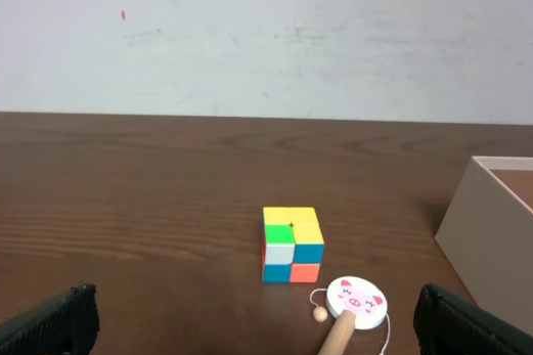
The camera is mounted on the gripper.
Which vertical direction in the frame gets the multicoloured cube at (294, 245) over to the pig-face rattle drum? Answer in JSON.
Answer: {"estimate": "down"}
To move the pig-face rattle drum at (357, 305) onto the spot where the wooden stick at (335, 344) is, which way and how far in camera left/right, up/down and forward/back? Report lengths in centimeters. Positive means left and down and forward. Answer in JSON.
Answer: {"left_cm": 2.6, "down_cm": 1.8, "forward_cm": -3.0}
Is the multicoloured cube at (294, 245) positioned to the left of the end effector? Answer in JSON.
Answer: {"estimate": false}
